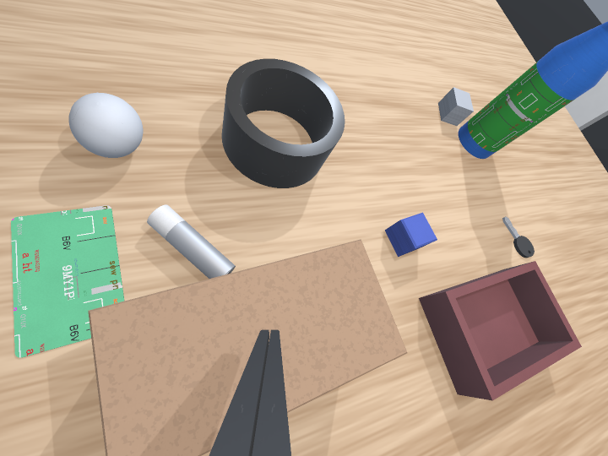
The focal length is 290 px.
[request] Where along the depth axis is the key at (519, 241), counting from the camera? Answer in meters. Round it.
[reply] 0.32 m
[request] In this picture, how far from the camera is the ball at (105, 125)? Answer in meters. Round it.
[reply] 0.18 m
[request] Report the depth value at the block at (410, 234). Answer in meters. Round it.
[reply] 0.24 m
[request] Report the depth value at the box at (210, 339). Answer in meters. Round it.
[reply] 0.12 m
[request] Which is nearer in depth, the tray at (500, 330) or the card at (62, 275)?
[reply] The card
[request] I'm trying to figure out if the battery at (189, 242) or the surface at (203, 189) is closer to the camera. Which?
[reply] The battery at (189, 242)
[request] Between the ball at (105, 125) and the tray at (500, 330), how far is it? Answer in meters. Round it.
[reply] 0.36 m
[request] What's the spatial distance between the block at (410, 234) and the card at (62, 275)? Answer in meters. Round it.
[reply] 0.25 m
